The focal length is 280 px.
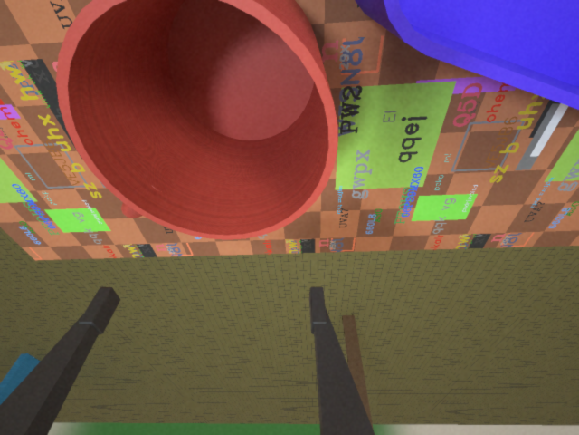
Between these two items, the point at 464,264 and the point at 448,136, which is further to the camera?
the point at 464,264

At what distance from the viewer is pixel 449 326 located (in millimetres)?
1829

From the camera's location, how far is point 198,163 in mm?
155

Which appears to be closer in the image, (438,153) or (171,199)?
(171,199)

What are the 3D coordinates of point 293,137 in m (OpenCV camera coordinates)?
(0.002, -0.048, 0.166)

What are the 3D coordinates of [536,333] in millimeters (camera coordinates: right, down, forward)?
(1660, 783, 1876)

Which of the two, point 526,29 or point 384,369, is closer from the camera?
point 526,29

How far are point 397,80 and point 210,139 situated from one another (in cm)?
12.0

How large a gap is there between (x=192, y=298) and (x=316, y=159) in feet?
5.645

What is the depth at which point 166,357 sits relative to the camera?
7.376 ft

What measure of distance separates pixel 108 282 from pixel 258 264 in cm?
87.1

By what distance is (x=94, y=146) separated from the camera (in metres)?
0.101

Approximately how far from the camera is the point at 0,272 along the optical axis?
1.509m

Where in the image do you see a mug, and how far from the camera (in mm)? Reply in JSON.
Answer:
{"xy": [201, 111], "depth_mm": 177}

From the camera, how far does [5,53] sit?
0.528 feet

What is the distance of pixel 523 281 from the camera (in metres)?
1.485

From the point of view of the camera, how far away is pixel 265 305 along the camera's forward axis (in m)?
1.694

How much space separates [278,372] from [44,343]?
1.826 meters
